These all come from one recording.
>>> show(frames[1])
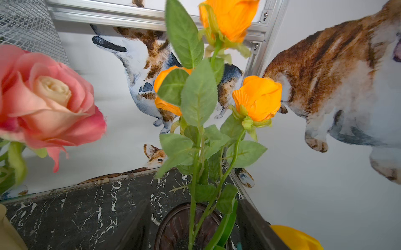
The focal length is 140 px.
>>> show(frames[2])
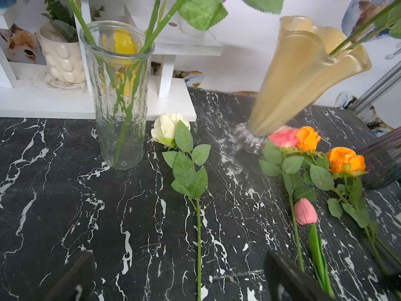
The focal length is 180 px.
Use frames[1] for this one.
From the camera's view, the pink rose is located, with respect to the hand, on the left.
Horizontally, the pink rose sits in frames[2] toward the right.
